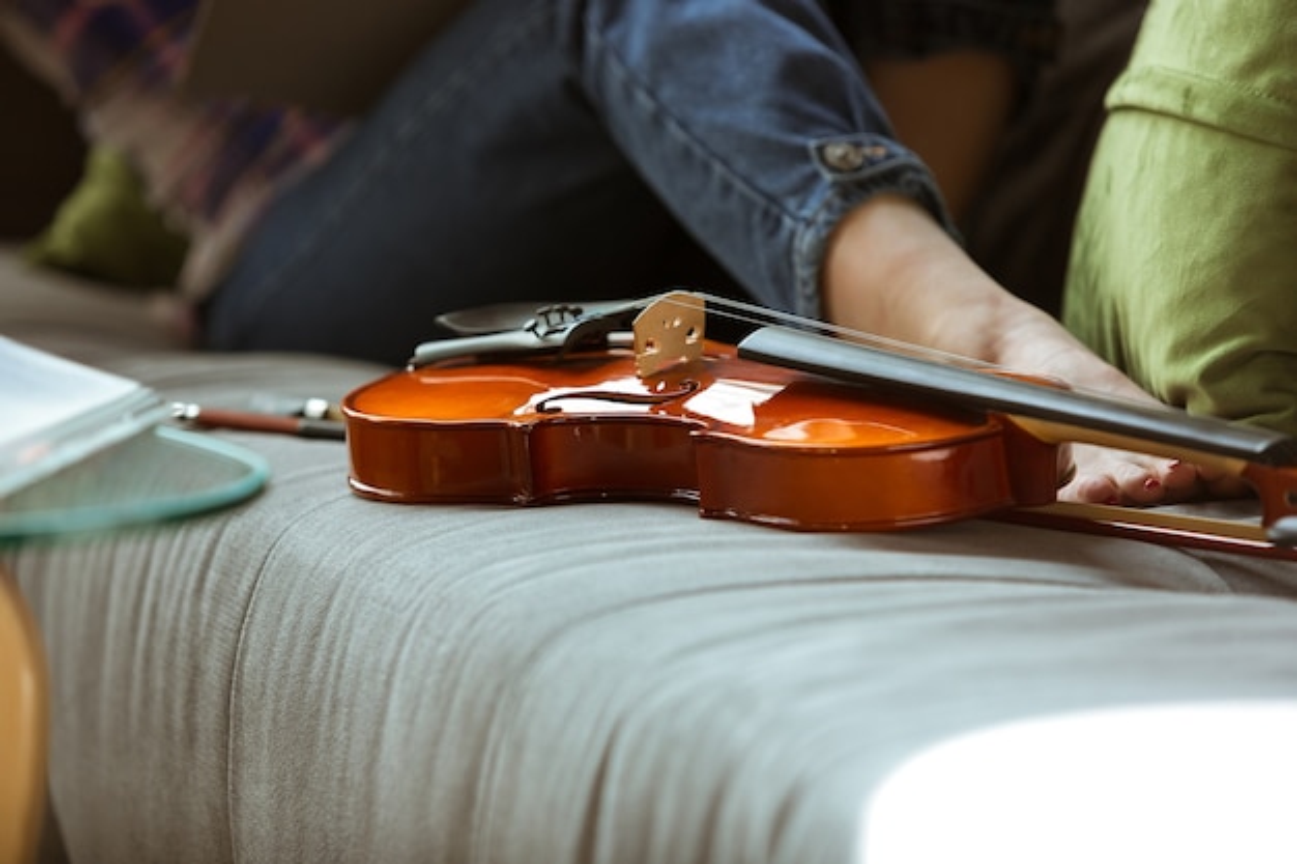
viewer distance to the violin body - 1.17 metres
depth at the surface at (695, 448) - 1.17 metres
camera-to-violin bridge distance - 1.23 metres
